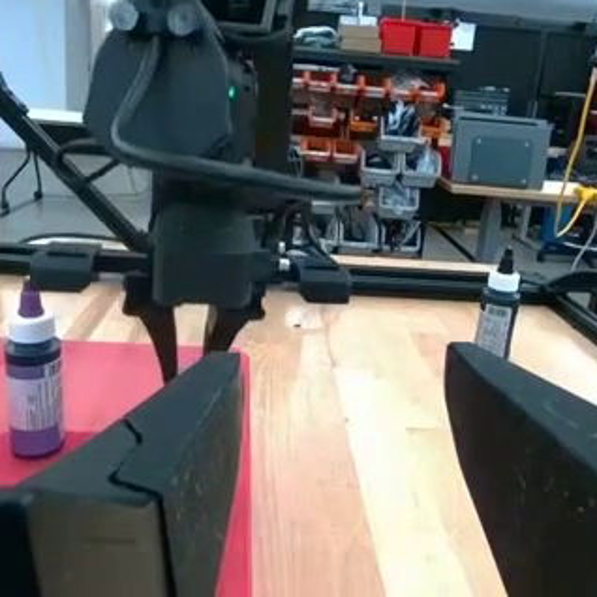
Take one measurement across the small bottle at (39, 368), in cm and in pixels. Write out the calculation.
Actual span: about 3.3 cm
Endpoints: (6, 370), (60, 367)
Span in the image = sqrt((60 - 6)^2 + (370 - 367)^2) = 54 px
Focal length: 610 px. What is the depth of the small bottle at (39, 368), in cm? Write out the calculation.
Depth = focal length * actual span / span in the image = 610 * 3.3 / 54 = 37.3 cm
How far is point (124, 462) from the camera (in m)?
0.06
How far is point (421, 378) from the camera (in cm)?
56.4
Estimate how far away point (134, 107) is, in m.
0.25
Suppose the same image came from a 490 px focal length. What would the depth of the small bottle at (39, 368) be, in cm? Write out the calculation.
Depth = focal length * actual span / span in the image = 490 * 3.3 / 54 = 29.9 cm
